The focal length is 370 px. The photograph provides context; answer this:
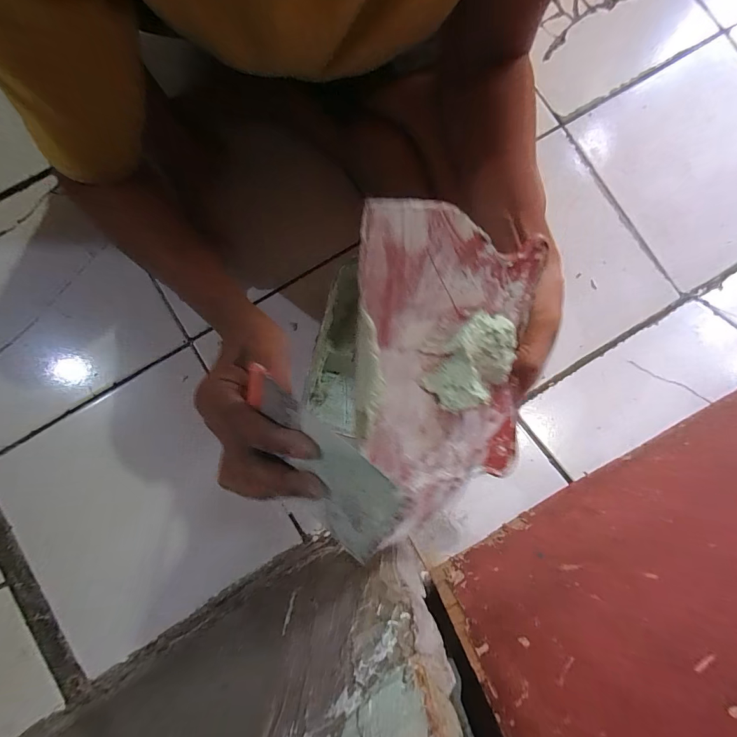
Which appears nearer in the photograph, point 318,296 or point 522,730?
point 522,730

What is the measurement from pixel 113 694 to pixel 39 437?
0.31 m

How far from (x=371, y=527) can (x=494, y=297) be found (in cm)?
15.3

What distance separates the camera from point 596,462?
433mm

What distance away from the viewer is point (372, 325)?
0.18 meters

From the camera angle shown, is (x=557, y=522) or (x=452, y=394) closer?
(x=452, y=394)

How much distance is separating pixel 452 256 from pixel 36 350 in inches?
21.37

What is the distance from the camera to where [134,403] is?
1.544ft

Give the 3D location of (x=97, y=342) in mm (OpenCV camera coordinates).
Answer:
(-348, -33, 473)

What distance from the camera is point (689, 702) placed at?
6.45 inches

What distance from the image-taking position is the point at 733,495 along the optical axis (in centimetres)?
26.7

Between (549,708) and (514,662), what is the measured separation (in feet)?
0.12

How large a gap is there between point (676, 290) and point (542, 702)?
0.54 meters

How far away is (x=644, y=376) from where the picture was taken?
46.6 centimetres

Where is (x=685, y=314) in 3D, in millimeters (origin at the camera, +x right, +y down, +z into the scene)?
(428, -73, 497)

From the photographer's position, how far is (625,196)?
527 millimetres

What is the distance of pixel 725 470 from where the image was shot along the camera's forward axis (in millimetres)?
299

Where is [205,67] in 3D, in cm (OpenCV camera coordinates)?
(-18.7, -34.5, 42.3)

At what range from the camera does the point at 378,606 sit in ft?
0.82

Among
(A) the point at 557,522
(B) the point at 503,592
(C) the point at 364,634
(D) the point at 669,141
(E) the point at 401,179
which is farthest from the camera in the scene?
(D) the point at 669,141

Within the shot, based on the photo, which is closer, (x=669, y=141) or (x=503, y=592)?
(x=503, y=592)

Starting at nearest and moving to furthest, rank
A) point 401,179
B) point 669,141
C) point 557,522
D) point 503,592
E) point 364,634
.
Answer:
point 364,634 → point 503,592 → point 557,522 → point 401,179 → point 669,141

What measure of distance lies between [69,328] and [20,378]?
0.09 m
